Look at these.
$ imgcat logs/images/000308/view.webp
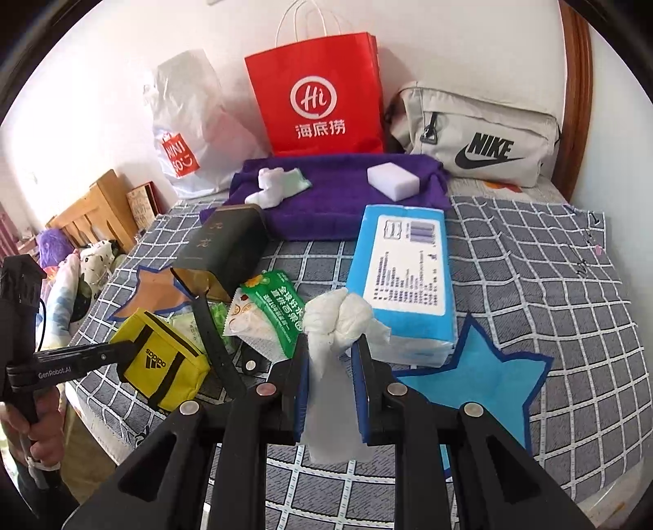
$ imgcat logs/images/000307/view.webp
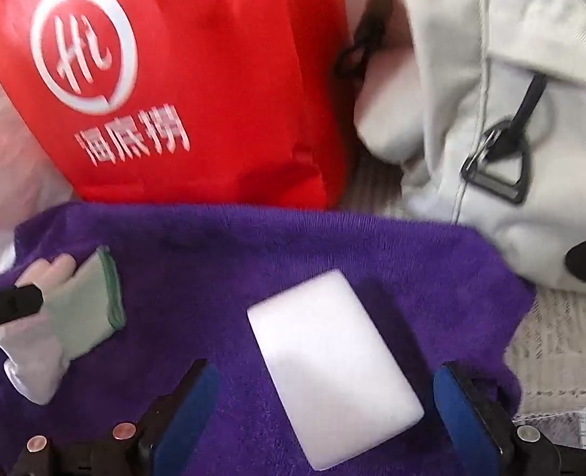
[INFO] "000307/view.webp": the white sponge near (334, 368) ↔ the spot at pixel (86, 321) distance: 6.9 in
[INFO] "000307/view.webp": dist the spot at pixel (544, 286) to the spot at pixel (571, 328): 1.3 in
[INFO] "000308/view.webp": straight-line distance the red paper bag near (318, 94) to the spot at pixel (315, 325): 16.8 in
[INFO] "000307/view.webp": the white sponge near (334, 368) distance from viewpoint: 5.0 in
